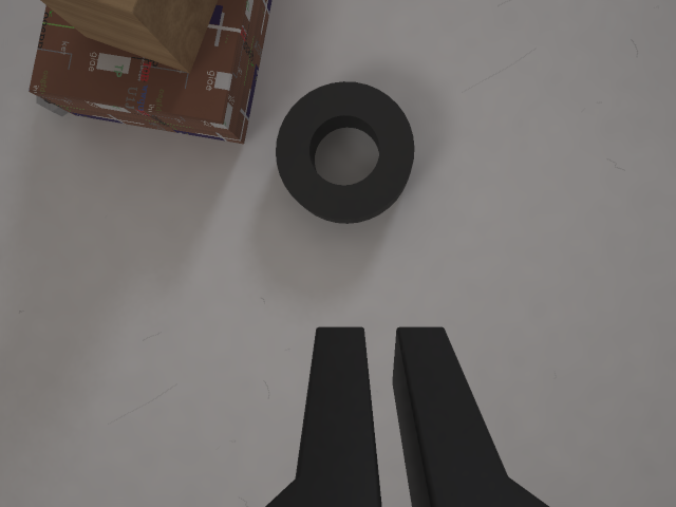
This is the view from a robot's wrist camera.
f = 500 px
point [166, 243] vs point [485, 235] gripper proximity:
Point [485, 235].
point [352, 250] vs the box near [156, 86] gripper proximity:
Point [352, 250].
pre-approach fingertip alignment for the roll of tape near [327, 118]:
Left by 11 millimeters, up by 14 millimeters.
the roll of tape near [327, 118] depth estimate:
227 millimeters.
